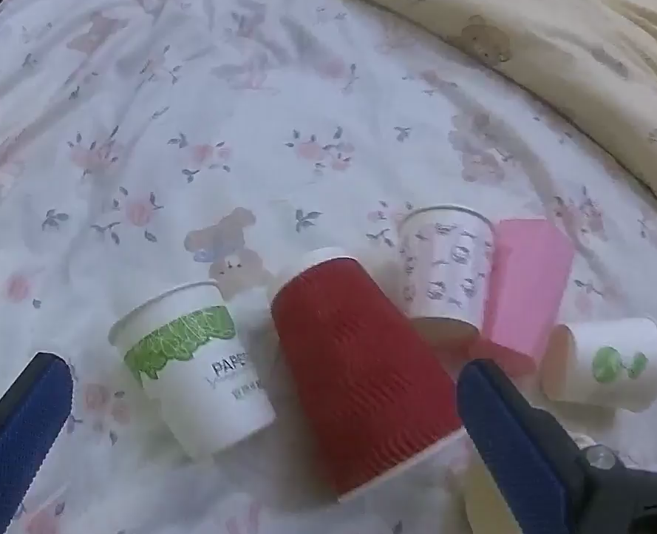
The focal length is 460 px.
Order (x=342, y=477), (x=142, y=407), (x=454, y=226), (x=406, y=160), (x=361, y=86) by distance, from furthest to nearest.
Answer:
(x=361, y=86) > (x=406, y=160) > (x=454, y=226) > (x=142, y=407) > (x=342, y=477)

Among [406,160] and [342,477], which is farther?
[406,160]

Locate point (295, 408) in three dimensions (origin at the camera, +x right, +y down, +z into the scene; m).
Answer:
(-0.018, 0.084, 0.262)

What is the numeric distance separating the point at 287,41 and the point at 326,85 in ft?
0.23

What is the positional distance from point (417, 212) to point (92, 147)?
250 millimetres

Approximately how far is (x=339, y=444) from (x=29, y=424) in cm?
15.6

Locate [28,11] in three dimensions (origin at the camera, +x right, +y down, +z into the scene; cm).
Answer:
(-31.6, -27.4, 35.3)

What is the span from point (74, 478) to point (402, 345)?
197 mm

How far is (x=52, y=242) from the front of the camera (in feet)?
0.89

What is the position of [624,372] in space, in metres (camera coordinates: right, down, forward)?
(0.200, 0.073, 0.252)

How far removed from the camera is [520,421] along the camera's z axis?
0.09 metres

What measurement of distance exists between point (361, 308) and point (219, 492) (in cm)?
13.1

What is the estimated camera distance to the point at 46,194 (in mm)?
285

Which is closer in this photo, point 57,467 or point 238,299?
point 57,467

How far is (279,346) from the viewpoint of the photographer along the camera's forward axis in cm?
27.9

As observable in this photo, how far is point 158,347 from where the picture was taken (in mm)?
207

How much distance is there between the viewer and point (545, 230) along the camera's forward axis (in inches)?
11.39

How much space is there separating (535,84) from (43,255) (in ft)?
1.54

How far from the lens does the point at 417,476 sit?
260 millimetres

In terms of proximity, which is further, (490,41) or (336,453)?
(490,41)

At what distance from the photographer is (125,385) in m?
0.25

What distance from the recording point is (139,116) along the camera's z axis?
0.34 meters

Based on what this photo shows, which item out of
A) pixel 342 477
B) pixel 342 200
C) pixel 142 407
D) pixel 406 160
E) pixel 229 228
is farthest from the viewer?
pixel 406 160
